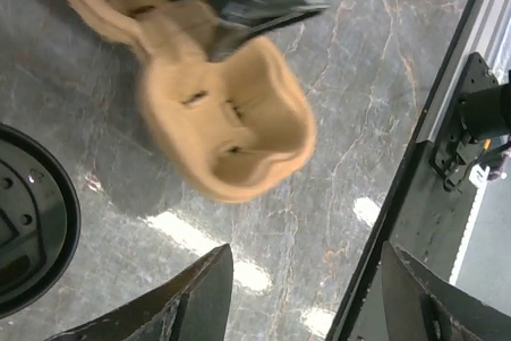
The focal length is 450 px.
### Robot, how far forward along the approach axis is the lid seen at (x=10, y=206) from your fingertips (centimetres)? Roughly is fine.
3 centimetres

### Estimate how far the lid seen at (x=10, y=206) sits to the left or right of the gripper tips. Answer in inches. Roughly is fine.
left 5 inches

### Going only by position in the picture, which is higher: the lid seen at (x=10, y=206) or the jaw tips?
the lid seen at (x=10, y=206)

